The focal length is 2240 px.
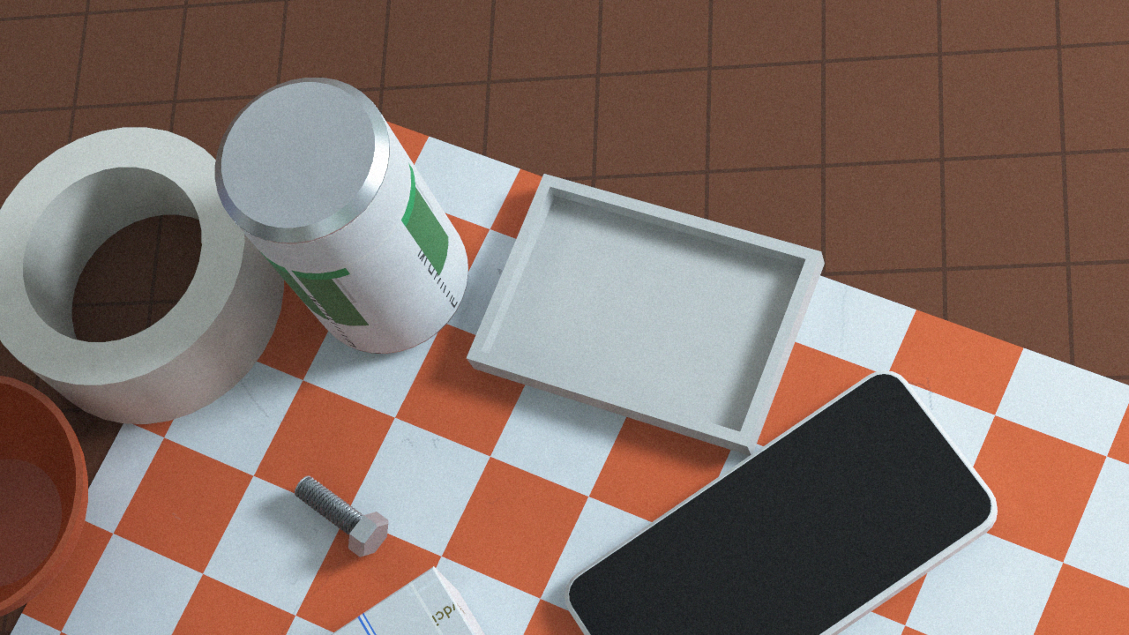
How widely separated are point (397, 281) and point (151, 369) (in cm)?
10.5

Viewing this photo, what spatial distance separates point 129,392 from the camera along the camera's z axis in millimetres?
883

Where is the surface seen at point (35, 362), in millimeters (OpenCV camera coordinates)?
(-208, 18, 884)

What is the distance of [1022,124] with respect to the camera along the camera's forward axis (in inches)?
34.83

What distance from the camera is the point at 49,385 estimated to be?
93.5 cm

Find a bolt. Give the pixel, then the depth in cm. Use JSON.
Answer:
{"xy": [345, 517], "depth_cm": 87.1}

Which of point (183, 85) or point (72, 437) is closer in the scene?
point (72, 437)

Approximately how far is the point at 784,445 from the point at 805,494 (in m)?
0.02

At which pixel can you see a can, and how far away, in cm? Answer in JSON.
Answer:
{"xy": [342, 214], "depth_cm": 79.6}

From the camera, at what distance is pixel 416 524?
0.88 meters

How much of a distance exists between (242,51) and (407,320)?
0.17 m

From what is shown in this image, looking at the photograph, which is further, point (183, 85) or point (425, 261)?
point (183, 85)

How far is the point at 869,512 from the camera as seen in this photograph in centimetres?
83.1

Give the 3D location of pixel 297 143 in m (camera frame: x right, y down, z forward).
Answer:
(-0.096, -0.063, 0.808)

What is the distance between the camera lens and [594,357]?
883 millimetres

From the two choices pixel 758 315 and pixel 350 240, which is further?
pixel 758 315

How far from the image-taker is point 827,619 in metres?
0.82

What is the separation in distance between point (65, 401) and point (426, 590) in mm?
199

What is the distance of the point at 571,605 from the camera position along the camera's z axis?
0.84 m
